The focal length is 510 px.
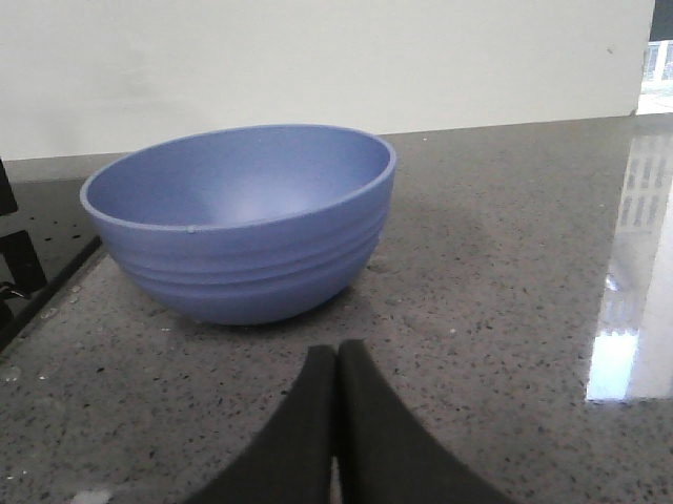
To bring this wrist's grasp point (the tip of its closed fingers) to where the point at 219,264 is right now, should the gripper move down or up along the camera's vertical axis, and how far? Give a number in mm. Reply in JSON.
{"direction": "up", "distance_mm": 23}

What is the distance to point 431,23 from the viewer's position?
0.525m

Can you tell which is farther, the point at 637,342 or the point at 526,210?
the point at 526,210

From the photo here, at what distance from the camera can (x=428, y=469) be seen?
0.067m

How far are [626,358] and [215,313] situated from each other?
0.577 feet

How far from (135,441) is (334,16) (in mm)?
449

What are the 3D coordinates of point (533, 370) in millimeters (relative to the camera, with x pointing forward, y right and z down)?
(216, 81, 54)

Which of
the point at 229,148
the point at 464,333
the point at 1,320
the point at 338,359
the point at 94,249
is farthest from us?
the point at 94,249

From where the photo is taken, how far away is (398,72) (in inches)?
21.52

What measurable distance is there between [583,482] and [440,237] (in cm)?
18.1

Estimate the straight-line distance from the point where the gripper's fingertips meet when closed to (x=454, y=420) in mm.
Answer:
95

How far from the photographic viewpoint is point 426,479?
0.065 m

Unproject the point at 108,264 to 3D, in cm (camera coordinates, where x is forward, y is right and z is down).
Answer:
(33.2, -14.8, 1.5)

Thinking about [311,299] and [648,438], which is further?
[311,299]

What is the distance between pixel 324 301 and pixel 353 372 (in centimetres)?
14.9

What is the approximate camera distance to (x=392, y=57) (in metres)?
0.539

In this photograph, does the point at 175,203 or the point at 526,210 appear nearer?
the point at 175,203

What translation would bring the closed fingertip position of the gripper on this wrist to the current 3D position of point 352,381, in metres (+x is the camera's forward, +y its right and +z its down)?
(-0.024, 0.002, -0.006)

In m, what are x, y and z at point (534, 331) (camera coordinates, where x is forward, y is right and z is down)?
(0.239, 0.090, 0.042)

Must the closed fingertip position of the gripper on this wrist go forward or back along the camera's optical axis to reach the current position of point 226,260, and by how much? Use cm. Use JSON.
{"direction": "forward", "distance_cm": 7.8}

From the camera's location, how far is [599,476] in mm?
170

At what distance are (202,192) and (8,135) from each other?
389 mm

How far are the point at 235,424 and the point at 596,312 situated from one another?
0.573 feet

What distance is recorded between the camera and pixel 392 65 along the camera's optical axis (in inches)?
21.38

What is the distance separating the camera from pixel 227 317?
8.91 inches

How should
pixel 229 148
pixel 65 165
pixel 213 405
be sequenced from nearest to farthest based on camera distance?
pixel 213 405
pixel 229 148
pixel 65 165

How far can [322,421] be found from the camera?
0.266 ft
